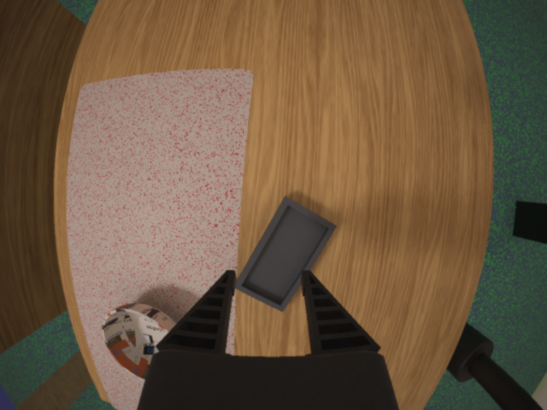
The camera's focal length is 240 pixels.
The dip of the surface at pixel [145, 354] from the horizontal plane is 47°.
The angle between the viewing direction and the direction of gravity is 4°.
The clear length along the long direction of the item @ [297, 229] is 3.6 inches.
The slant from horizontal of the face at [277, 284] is 0°.
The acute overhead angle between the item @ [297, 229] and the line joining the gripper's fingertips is 61°.
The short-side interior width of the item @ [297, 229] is 1.8 inches.
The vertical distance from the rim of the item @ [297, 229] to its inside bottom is 0.3 inches.
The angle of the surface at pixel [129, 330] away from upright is 46°.
